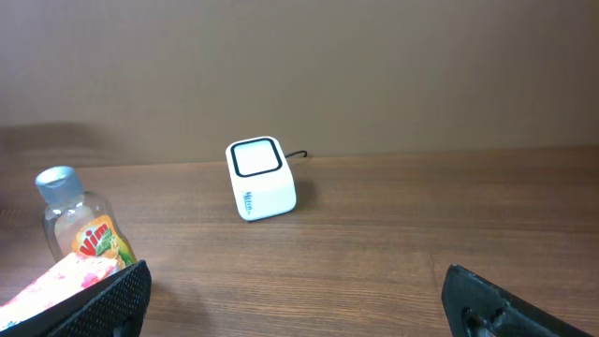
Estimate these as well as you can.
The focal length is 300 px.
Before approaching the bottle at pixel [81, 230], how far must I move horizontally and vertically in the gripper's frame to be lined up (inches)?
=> It's 8.0 in left and 4.0 in down in the gripper's frame.
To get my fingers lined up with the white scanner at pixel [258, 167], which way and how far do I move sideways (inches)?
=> I'd say 2.4 in left.
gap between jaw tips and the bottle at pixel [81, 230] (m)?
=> It's 0.279 m.
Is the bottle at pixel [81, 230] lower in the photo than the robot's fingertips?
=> No.
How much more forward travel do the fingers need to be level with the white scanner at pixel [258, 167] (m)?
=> Approximately 0.349 m.
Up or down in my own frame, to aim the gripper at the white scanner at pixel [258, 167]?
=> It's down.
